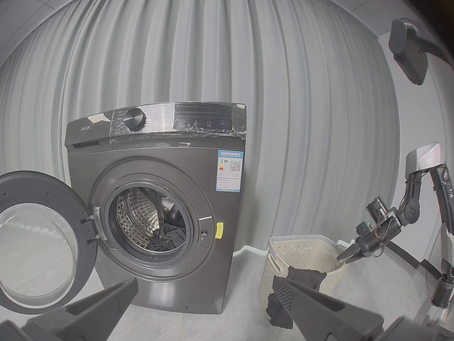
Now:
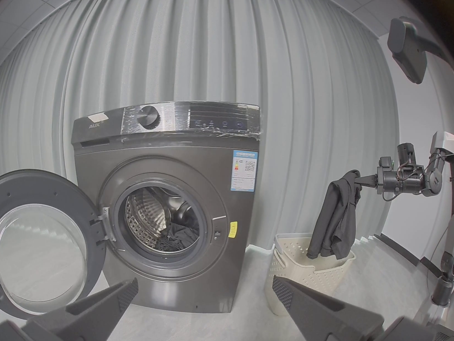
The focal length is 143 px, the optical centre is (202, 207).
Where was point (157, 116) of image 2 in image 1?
[142, 118]
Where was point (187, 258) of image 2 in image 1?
[175, 258]
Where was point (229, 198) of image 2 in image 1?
[215, 199]
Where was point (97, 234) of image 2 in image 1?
[88, 233]
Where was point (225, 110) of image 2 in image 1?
[210, 110]
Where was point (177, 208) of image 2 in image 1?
[169, 208]
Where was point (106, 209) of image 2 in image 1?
[97, 208]
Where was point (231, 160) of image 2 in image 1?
[216, 160]
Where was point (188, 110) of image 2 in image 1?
[173, 111]
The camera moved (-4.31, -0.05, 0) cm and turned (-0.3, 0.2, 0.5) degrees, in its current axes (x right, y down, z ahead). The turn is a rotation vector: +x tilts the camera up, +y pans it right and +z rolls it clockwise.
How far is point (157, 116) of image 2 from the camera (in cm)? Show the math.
Match in image 1: (142, 118)
Lens distortion: too large to triangulate
Depth by eye ≈ 32.2 cm
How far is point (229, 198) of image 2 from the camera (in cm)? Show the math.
Match in image 1: (215, 199)
Lens distortion: small
Corrected for the turn = (215, 199) rotated by (0.3, -0.2, -0.5) degrees = (214, 198)
Disparity in x = 214 - 229 = -15 px
Pixels from centre = 214 - 202 = 12 px
Depth = (focal length × move right - pixels from centre × move ahead) / disparity = (143 × (-4.31) - 12 × 0) / (-15) = (-616.33 - 0) / (-15) = -616.33 / (-15) = 41.1 cm
